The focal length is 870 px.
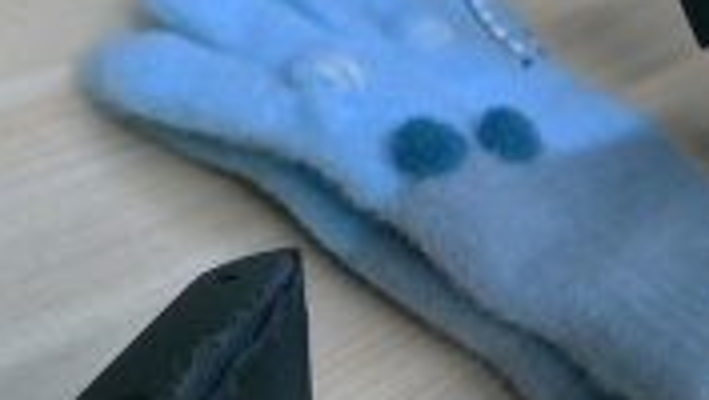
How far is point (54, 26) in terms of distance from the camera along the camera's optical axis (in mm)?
170

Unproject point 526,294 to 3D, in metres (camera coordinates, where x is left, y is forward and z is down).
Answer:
(-0.029, 0.142, 0.016)

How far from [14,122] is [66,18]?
0.087 ft

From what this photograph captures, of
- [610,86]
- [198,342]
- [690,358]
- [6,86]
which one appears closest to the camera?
[198,342]

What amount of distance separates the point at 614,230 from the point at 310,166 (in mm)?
55

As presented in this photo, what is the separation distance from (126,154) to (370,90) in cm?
4.3

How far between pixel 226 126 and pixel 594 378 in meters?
0.075

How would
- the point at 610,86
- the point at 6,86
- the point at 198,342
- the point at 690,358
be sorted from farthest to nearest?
the point at 610,86
the point at 6,86
the point at 690,358
the point at 198,342

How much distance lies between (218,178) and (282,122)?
0.019 meters

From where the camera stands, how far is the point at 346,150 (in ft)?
0.482

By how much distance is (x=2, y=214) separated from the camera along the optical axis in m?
0.145

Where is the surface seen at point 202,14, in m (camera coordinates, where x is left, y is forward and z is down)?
(0.026, 0.166, -0.033)

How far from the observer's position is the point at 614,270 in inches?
5.76

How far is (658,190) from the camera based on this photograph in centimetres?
16.2

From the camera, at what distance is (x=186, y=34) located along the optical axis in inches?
6.61

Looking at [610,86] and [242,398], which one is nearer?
[242,398]

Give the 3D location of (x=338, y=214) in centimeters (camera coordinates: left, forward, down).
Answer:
(0.2, 15.2, 0.3)

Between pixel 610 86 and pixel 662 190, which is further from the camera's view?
pixel 610 86

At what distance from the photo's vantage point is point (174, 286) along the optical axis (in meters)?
0.147

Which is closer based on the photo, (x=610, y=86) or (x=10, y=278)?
(x=10, y=278)

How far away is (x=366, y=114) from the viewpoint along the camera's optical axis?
0.152 m

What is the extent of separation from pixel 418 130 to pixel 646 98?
0.326ft

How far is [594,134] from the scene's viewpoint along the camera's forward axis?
167 millimetres
